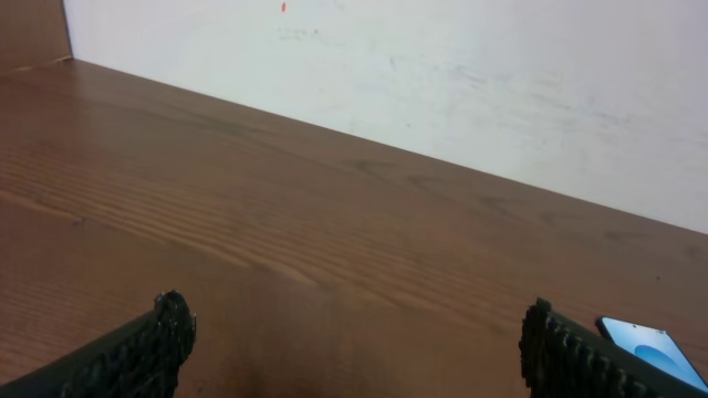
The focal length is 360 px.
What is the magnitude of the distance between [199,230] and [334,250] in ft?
0.437

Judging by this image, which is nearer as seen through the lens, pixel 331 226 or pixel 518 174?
pixel 331 226

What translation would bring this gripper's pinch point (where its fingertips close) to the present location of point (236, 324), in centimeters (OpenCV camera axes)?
(-9.1, 6.2, 17.9)

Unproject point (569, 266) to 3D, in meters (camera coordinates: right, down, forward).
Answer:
(0.264, 0.084, 0.444)

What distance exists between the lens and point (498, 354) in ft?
1.009

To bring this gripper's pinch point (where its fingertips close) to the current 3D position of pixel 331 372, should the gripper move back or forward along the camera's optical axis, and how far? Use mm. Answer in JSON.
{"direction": "forward", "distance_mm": 165}

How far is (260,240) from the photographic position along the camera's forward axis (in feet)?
1.170

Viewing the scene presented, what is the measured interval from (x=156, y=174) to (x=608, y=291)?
1.783ft

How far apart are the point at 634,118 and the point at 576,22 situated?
180mm

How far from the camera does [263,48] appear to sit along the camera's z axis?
22.42 inches

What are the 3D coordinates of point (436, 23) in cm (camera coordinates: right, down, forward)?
(11.6, -25.6, 51.9)

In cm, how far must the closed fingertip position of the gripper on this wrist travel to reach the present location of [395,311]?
23.9

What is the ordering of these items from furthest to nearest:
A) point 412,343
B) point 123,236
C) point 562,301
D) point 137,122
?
point 137,122 > point 562,301 > point 123,236 > point 412,343

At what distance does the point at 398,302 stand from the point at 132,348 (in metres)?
0.275

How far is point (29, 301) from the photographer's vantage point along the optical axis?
0.250m

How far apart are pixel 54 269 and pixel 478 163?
1.876 ft

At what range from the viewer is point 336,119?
0.612 m

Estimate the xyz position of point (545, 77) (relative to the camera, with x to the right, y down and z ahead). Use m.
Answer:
(0.284, -0.183, 0.535)

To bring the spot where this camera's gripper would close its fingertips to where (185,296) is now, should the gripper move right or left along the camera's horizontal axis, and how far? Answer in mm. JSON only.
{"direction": "left", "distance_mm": 135}

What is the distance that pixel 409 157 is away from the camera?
1.962 ft

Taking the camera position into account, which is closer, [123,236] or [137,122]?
[123,236]

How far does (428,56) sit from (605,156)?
334 millimetres

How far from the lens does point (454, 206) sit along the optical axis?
50.2 centimetres

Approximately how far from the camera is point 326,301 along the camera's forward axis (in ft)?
1.024

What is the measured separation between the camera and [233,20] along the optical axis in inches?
21.81

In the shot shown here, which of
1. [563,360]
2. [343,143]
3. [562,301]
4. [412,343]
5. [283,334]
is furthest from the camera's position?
[343,143]

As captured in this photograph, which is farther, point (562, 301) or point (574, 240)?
point (574, 240)
